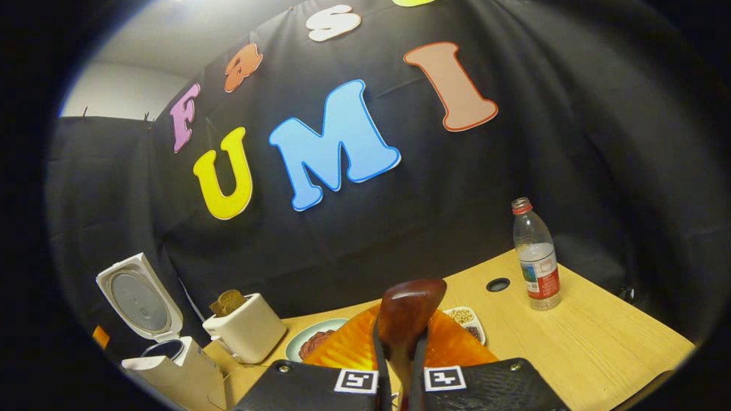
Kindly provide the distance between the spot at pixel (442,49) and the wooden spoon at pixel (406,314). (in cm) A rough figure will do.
About 70 centimetres, straight-line.
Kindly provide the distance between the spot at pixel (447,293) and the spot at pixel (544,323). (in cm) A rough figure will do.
About 27 centimetres, straight-line.
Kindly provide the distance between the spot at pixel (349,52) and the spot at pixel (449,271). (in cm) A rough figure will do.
About 77 centimetres, straight-line.
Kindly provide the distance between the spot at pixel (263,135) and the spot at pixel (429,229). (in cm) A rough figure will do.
About 59 centimetres, straight-line.
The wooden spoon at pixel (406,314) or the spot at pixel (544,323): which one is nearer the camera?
The wooden spoon at pixel (406,314).
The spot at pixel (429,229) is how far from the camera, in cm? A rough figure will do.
That's 58 centimetres.
